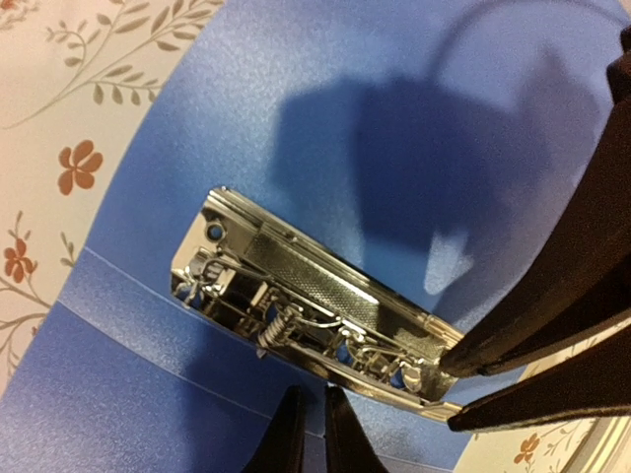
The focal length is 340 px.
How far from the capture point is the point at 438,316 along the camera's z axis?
0.105 m

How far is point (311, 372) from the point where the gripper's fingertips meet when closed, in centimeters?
1.1

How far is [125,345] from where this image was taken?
0.273ft

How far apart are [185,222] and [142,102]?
4.1 centimetres

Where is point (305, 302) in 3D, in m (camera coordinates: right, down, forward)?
(-0.002, 0.020, 0.093)

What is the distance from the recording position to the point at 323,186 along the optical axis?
0.101 m

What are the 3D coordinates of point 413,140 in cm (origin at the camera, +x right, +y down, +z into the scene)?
(3.5, -3.2, 11.0)

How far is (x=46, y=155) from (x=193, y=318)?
7.0 centimetres

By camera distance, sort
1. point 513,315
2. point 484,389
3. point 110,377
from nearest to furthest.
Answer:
point 513,315
point 110,377
point 484,389

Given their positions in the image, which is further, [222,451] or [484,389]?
[484,389]

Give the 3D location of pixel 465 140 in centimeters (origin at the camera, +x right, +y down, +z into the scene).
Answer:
(5.8, -3.5, 11.5)

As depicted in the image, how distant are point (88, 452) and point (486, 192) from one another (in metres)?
0.167

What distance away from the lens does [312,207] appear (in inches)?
3.90

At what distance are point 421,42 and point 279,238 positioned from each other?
0.316 feet

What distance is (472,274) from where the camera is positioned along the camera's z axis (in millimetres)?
111

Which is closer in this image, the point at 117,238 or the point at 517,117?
the point at 117,238

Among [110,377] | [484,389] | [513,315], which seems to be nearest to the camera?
[513,315]

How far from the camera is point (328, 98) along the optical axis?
0.104 m

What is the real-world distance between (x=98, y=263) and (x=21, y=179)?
0.040 m

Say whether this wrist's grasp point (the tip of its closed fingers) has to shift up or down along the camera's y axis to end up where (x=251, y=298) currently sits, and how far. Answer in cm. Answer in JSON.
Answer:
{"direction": "up", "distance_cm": 3.4}

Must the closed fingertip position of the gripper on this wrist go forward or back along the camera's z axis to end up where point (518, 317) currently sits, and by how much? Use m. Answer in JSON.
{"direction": "back", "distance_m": 0.034}

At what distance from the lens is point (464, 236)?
11.2 cm

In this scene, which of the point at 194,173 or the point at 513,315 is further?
the point at 194,173

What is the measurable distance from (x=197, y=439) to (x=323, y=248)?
0.072m

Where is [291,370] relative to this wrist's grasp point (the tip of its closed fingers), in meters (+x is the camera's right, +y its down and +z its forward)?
(-0.007, -0.011, 0.002)

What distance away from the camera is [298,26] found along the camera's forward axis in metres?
0.103

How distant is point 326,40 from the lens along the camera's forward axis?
105 millimetres
